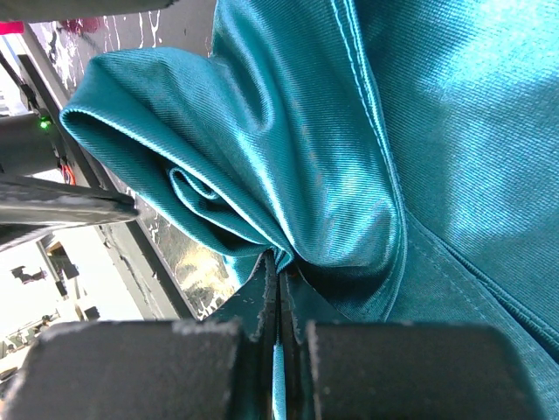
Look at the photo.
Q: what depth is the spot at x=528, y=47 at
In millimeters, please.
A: 68 mm
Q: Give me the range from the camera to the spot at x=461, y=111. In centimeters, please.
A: 8.1 cm
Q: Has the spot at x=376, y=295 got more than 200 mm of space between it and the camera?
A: No
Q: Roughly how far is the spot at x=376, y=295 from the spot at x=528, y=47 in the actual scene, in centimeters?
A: 7.7 cm
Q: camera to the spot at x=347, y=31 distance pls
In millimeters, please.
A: 88 mm
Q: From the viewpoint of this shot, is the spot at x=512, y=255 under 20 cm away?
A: Yes
